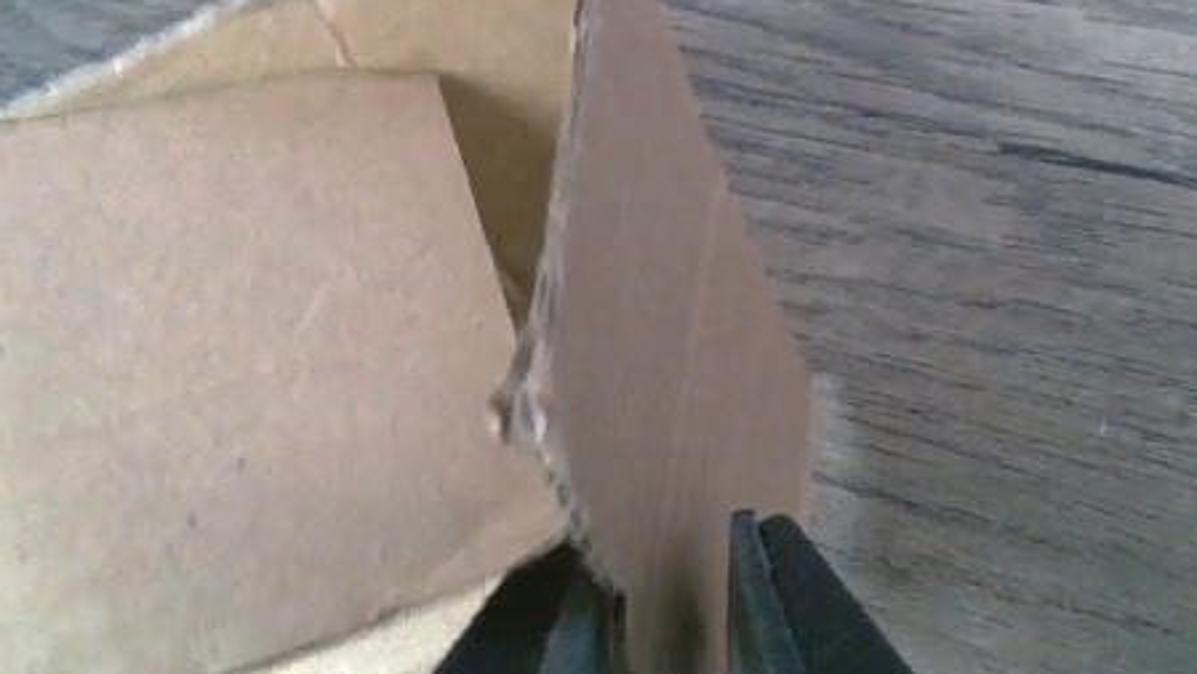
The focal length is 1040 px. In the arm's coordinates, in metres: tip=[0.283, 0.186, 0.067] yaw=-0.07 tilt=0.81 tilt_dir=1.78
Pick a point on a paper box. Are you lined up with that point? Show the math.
Paper box: pixel (118, 515)
Going straight down, the gripper lands at: (668, 577)
Gap right in the picture ≈ -0.045 m
Gap up in the picture ≈ 0.005 m
Picture right, in the arm's axes = (cos(yaw), sin(yaw)) = (cos(-0.07), sin(-0.07)) = (0.998, -0.070)
Picture up, in the arm's axes = (-sin(yaw), cos(yaw)) = (0.070, 0.998)
Move = gap right × picture right + gap up × picture up = -0.045 × (0.998, -0.070) + 0.005 × (0.070, 0.998) = (-0.045, 0.008) m
New position = tip + move = (0.283, 0.186) + (-0.045, 0.008) = (0.238, 0.194) m
Length of the move = √((-0.045)² + 0.008²) = 0.046 m
Lined up (within 0.02 m)? 0.046 ≥ 0.02, so no
